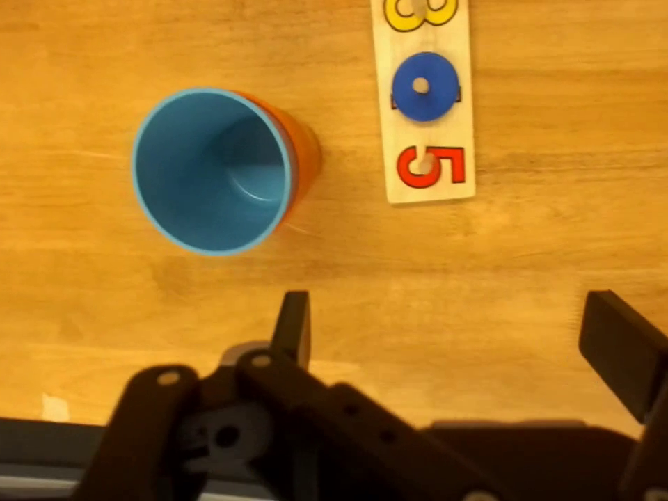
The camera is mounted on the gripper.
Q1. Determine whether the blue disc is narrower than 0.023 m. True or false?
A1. false

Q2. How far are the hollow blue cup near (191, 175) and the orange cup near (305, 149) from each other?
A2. about 0.067 m

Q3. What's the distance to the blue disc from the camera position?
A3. about 0.291 m

